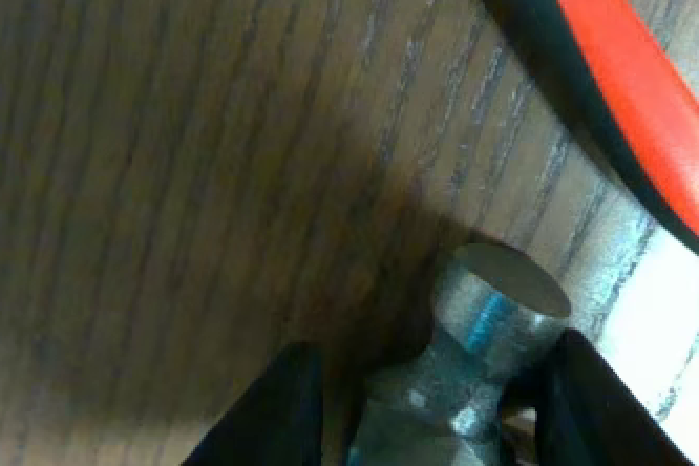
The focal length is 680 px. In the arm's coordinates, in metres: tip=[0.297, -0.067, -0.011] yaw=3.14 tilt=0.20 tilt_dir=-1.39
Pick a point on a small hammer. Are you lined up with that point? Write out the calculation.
Small hammer: at (483, 318)
Where the gripper would land: (393, 398)
Offset right in the picture: about 0.011 m
Offset up in the picture: about 0.018 m
Picture right, in the arm's axes = (cos(yaw), sin(yaw)) = (cos(3.14), sin(3.14)) = (-1.000, 0.002)
Picture up, in the arm's axes = (-sin(yaw), cos(yaw)) = (-0.002, -1.000)
Move = offset right * picture right + offset up * picture up = 0.011 * (-1.000, 0.002) + 0.018 * (-0.002, -1.000) = (-0.011, -0.018) m
New position = tip + move = (0.297, -0.067) + (-0.011, -0.018) = (0.286, -0.085) m
Length of the move = sqrt((-0.011)^2 + (-0.018)^2) = 0.021 m
Lined up (within 0.02 m)? 0.021 >= 0.02, so no
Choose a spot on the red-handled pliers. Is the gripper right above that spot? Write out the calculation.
Red-handled pliers: at (632, 70)
Where the gripper would land: (393, 398)
Offset right in the picture: about 0.027 m
Offset up in the picture: about 0.047 m
Picture right, in the arm's axes = (cos(yaw), sin(yaw)) = (cos(3.14), sin(3.14)) = (-1.000, 0.002)
Picture up, in the arm's axes = (-sin(yaw), cos(yaw)) = (-0.002, -1.000)
Move = offset right * picture right + offset up * picture up = 0.027 * (-1.000, 0.002) + 0.047 * (-0.002, -1.000) = (-0.027, -0.047) m
New position = tip + move = (0.297, -0.067) + (-0.027, -0.047) = (0.270, -0.114) m
Length of the move = sqrt((-0.027)^2 + (-0.047)^2) = 0.054 m
Lined up (within 0.02 m)? 0.054 >= 0.02, so no
